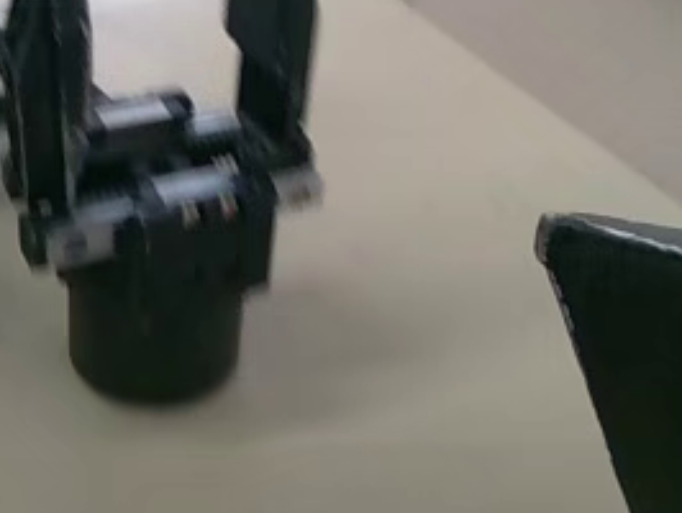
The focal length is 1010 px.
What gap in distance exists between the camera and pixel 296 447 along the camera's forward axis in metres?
0.251

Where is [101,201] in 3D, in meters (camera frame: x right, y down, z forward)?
(-0.053, -0.012, 0.222)

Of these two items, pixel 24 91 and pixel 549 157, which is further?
pixel 549 157

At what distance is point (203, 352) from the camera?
250mm

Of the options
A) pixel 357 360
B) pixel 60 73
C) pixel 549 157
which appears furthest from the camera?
pixel 549 157

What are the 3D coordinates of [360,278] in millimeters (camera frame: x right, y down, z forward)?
(5, 6, 307)

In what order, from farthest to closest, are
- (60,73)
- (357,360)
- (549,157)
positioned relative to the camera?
(549,157), (357,360), (60,73)

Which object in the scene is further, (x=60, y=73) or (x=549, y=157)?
(x=549, y=157)

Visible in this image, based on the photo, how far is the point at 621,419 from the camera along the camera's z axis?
0.097 metres

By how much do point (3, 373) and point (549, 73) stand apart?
0.924 ft

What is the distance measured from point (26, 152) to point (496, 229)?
171 millimetres

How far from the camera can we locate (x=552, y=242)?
10.6 centimetres

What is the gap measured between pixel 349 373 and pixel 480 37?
0.244 meters

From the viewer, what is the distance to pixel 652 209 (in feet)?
1.187

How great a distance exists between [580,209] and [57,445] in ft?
0.645

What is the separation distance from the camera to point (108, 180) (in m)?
0.231

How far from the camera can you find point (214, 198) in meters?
0.221

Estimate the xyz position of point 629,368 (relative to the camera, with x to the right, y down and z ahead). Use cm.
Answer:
(2.5, 0.9, 9.5)

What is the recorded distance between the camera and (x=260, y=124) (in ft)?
0.809

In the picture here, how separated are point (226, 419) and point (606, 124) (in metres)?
0.225

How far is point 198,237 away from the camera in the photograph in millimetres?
223

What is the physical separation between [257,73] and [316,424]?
0.286ft
